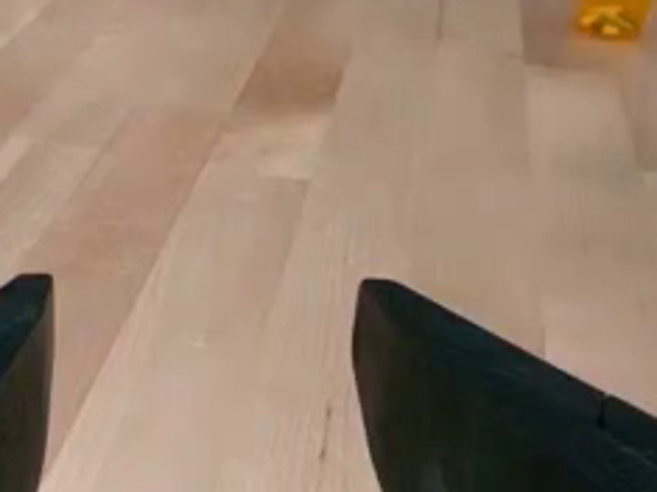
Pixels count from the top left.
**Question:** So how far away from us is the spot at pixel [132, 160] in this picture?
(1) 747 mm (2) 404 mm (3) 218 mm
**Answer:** 2

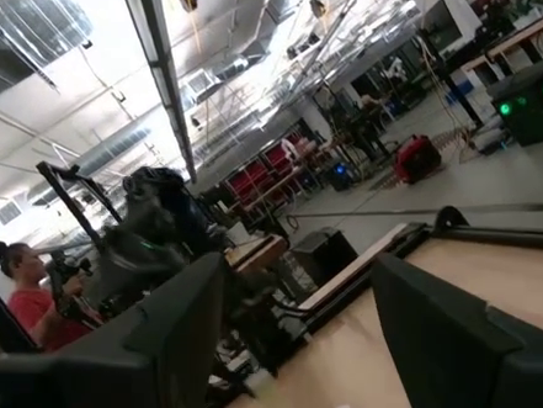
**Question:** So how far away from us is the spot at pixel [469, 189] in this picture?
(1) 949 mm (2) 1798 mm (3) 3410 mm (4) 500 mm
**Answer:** 3

